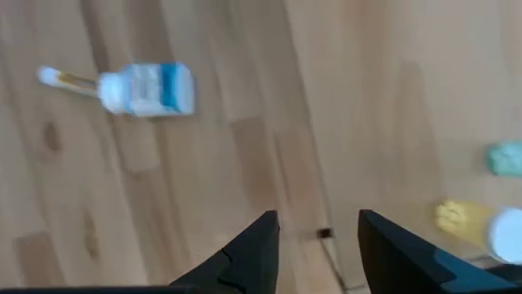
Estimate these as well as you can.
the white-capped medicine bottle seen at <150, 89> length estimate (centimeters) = 9.8
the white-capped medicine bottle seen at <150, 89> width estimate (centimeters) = 5.3
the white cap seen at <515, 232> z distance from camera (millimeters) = 147
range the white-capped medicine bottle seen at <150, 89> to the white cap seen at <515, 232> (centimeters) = 31.5
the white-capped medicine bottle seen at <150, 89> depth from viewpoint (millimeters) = 301
